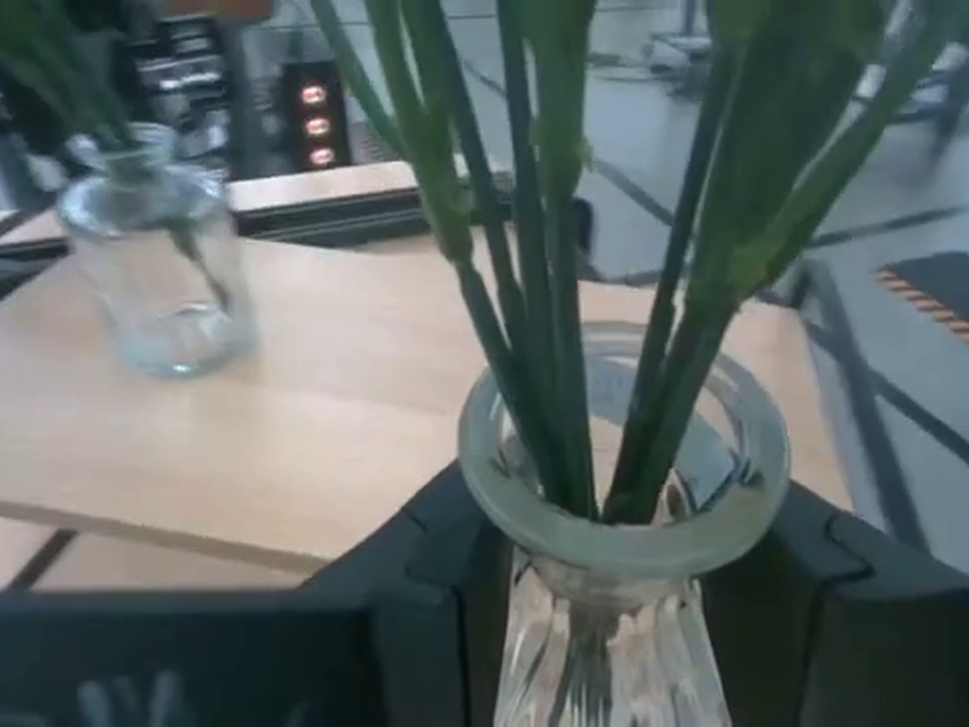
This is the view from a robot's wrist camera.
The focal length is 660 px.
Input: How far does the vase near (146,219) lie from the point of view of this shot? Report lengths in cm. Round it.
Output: Approx. 26 cm
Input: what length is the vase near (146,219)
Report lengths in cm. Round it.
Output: Approx. 10 cm
